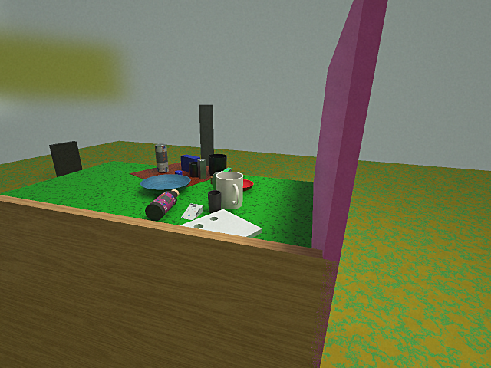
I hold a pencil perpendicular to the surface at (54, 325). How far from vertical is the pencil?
Roughly 90 deg
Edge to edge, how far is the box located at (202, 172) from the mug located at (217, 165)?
Roughly 0.9 inches
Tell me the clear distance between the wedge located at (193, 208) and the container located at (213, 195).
Roughly 0.7 inches
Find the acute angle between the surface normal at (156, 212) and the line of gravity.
Roughly 90 deg
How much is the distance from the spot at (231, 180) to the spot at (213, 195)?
Roughly 3.0 inches
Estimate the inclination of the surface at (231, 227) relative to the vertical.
Roughly 90 deg
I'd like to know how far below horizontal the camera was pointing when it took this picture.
Roughly 19 deg
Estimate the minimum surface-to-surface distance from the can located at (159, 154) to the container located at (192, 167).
Roughly 4.8 inches
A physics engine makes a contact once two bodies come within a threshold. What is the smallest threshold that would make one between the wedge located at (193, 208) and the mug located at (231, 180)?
Roughly 2.4 inches
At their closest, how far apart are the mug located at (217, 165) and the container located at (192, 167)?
Roughly 1.5 inches
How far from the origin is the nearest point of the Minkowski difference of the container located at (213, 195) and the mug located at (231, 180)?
Roughly 0.4 inches
